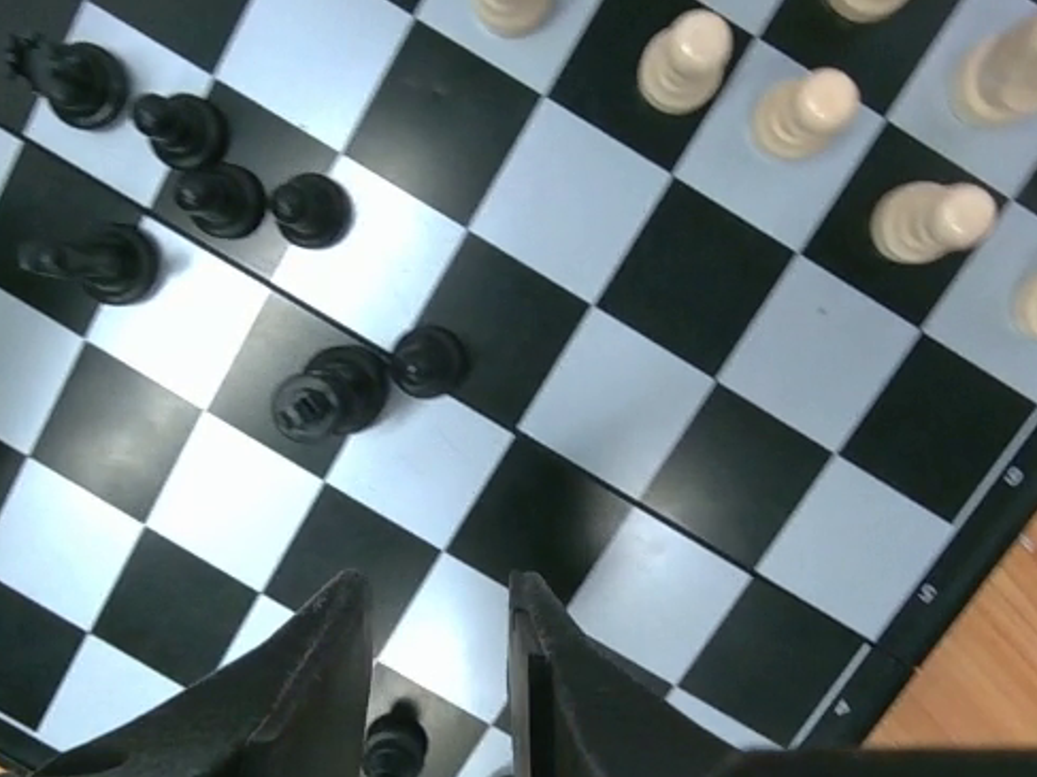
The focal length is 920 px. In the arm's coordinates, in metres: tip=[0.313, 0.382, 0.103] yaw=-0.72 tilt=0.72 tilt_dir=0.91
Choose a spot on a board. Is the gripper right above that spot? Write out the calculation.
Board: at (756, 435)
Where the gripper would land: (462, 518)
Gap right in the image ≈ 0.064 m
Gap up in the image ≈ 0.019 m
Image right, in the arm's axes = (cos(yaw), sin(yaw)) = (cos(-0.72), sin(-0.72)) = (0.752, -0.659)
Image up, in the arm's axes = (-sin(yaw), cos(yaw)) = (0.659, 0.752)
Move = gap right × image right + gap up × image up = 0.064 × (0.752, -0.659) + 0.019 × (0.659, 0.752) = (0.061, -0.028) m
Target = tip + move = (0.313, 0.382) + (0.061, -0.028) = (0.374, 0.354) m
Length of the move = √(0.061² + (-0.028)²) = 0.067 m
Lined up (within 0.02 m)? 0.067 ≥ 0.02, so no
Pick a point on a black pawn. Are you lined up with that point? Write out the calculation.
Black pawn: at (311, 201)
Where the gripper would land: (462, 518)
Gap right in the image ≈ -0.031 m
Gap up in the image ≈ 0.069 m
Image right, in the arm's axes = (cos(yaw), sin(yaw)) = (cos(-0.72), sin(-0.72)) = (0.752, -0.659)
Image up, in the arm's axes = (-sin(yaw), cos(yaw)) = (0.659, 0.752)
Move = gap right × image right + gap up × image up = -0.031 × (0.752, -0.659) + 0.069 × (0.659, 0.752) = (0.022, 0.072) m
Target = tip + move = (0.313, 0.382) + (0.022, 0.072) = (0.335, 0.454) m
Length of the move = √(0.022² + 0.072²) = 0.075 m
Lined up (within 0.02 m)? 0.075 ≥ 0.02, so no
